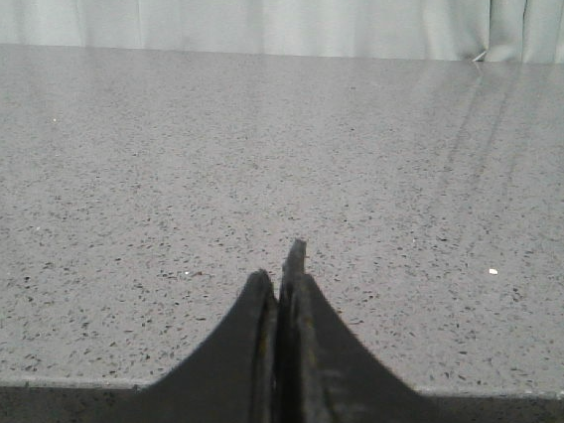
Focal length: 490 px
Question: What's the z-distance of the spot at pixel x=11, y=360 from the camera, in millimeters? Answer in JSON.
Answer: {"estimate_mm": 198}

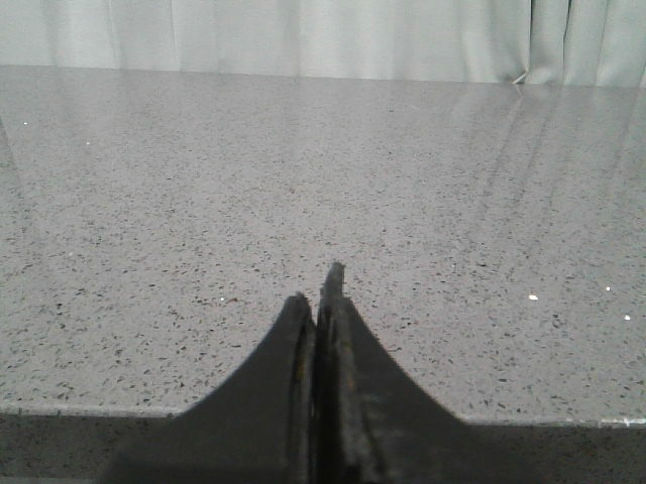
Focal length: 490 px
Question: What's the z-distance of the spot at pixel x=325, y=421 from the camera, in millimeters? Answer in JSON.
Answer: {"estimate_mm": 90}

